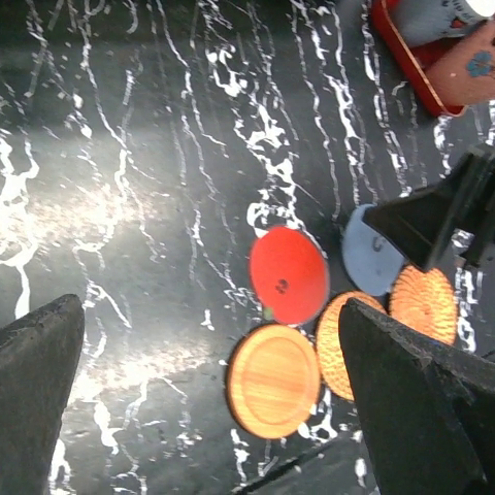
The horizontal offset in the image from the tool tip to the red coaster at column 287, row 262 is 6.3cm right.
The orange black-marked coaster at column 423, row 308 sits 38.5cm from the gripper's fingertips.
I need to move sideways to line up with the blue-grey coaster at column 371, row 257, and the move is 15.4cm right.
